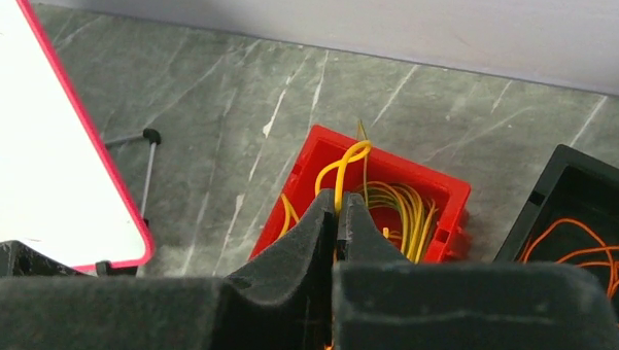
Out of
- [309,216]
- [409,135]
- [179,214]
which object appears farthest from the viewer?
[179,214]

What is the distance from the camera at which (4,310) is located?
1.41 inches

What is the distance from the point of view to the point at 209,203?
0.448m

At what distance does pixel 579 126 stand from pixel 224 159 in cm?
31.7

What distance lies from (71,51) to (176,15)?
194 millimetres

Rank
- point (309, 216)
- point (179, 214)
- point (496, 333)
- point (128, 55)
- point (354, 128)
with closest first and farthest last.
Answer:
point (496, 333)
point (309, 216)
point (354, 128)
point (179, 214)
point (128, 55)

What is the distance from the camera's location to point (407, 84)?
0.377 metres

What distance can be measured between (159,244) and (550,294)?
1.531 ft

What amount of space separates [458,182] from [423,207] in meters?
0.031

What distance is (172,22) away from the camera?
0.535 meters

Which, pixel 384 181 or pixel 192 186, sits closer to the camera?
pixel 384 181

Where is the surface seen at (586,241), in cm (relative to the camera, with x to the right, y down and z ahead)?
(17.6, 4.3, 26.8)

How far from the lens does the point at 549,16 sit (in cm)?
25.3

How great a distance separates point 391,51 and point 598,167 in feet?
0.683

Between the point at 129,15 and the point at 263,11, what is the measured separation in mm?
252

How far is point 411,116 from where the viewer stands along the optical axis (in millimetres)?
369

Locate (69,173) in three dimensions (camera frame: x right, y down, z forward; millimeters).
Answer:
(-198, -2, 395)

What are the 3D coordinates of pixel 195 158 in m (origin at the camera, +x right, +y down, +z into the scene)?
(-0.115, -0.018, 0.470)

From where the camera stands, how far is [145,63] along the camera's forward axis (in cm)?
54.1

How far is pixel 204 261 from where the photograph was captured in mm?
434

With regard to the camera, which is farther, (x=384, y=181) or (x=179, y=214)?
(x=179, y=214)

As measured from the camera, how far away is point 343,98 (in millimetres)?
404

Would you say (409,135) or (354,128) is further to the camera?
(354,128)
